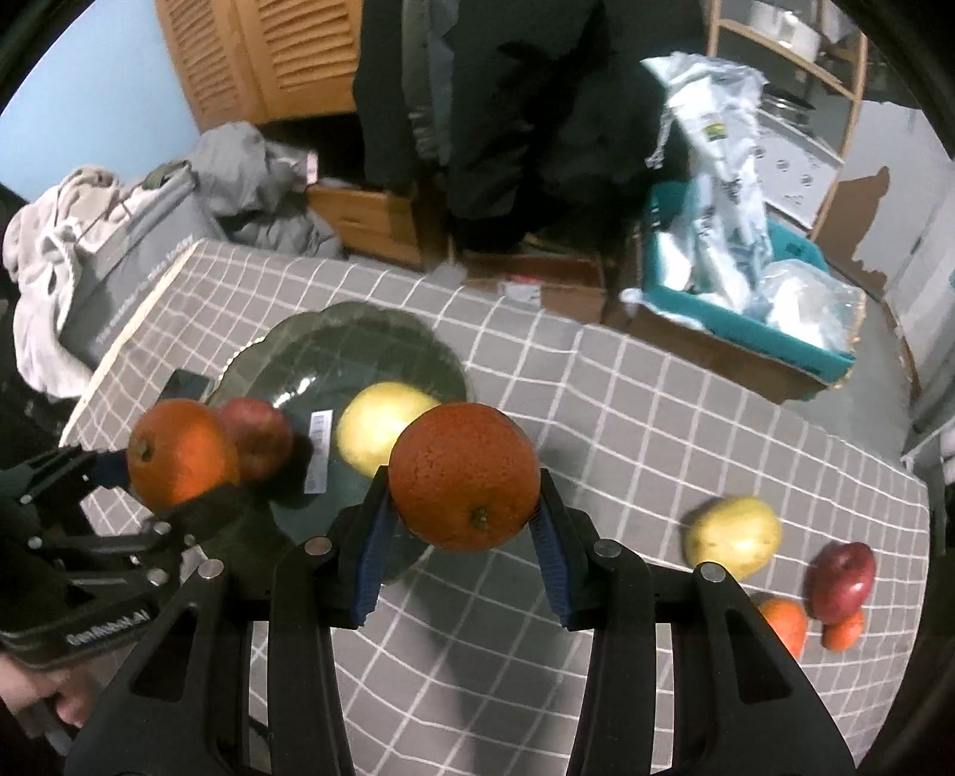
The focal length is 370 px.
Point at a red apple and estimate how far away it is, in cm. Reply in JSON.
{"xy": [256, 427], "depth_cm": 24.0}
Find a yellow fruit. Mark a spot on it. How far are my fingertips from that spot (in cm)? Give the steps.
Where the fingertips would meet: at (465, 488), depth ~ 12.9 cm
Yellow fruit: at (382, 410), depth ~ 22.5 cm
Forward = object depth - fingertip depth = 22.5 - 12.9 = 9.6 cm
Right of the fingertips ~ -5.0 cm
Down from the fingertips ~ -2.1 cm
Distance = sqrt(forward**2 + right**2 + down**2) = sqrt(9.6**2 + (-5.0)**2 + (-2.1)**2) = 11.0 cm
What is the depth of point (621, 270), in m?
0.544
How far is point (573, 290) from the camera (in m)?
0.618
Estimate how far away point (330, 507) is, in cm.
25.9
